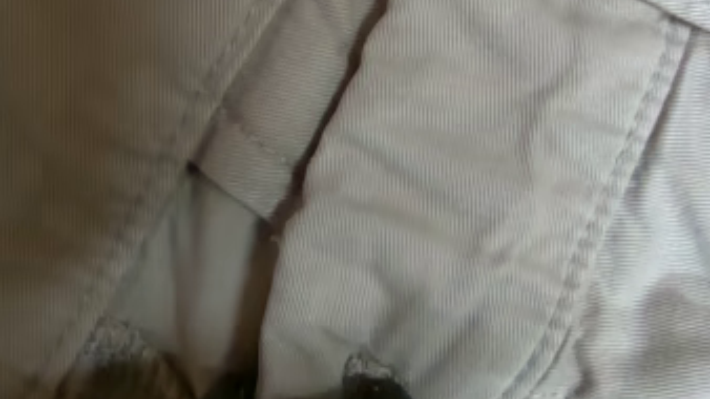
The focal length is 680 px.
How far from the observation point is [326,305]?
92mm

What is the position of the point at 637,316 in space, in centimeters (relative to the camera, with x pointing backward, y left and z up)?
(-10.4, -4.1, -1.7)

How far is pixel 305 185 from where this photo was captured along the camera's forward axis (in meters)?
0.092

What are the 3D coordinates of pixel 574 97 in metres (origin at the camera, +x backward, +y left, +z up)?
(-0.097, -0.031, 0.014)

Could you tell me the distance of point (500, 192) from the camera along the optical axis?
0.096 metres

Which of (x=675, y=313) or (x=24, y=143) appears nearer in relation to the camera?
(x=24, y=143)

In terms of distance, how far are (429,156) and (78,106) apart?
0.047m

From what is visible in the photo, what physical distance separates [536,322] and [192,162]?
0.173 ft

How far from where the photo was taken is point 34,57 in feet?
0.274

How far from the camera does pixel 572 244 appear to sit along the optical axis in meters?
0.099

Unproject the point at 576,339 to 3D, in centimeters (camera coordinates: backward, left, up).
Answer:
(-10.1, -3.2, -2.0)

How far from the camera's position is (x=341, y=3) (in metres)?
0.091

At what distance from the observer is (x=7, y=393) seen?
0.087m

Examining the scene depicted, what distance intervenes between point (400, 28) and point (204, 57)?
0.027 meters

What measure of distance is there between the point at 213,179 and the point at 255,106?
11mm

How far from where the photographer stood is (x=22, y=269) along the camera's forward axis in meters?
0.086

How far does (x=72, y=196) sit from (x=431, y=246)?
4.8 centimetres

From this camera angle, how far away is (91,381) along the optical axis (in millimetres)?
89
